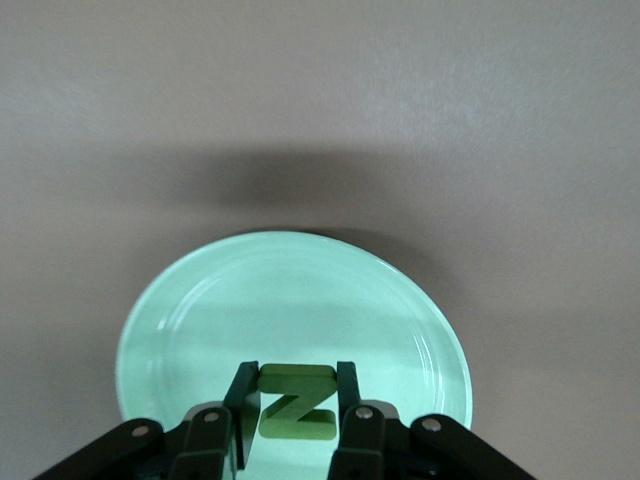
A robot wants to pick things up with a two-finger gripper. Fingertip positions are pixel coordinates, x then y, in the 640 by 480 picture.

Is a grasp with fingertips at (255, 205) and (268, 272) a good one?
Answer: Yes

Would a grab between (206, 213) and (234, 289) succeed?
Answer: Yes

